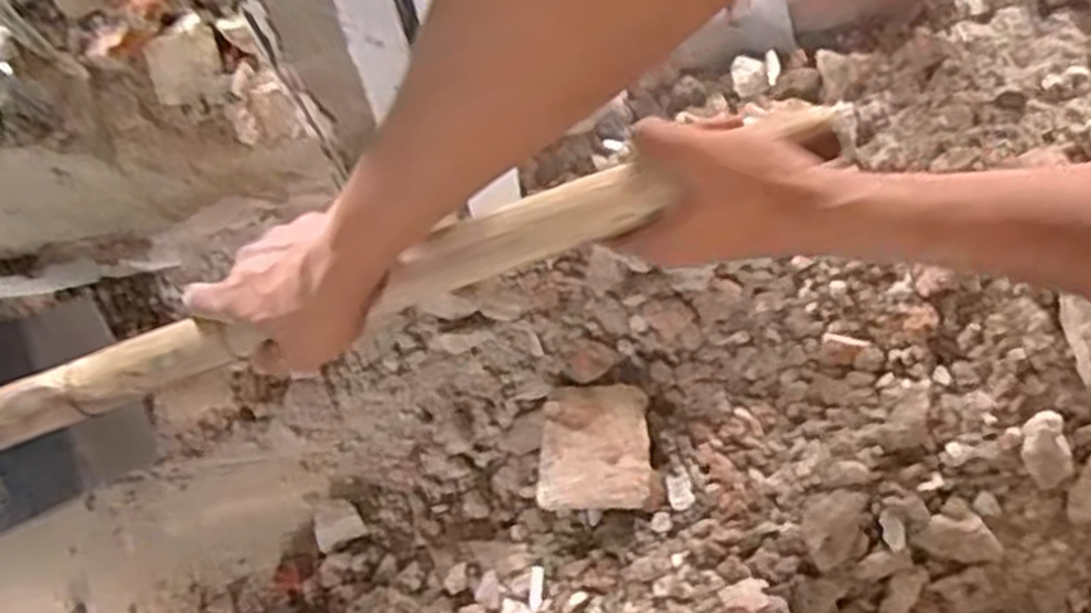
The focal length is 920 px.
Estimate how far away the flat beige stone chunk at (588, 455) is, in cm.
79.2
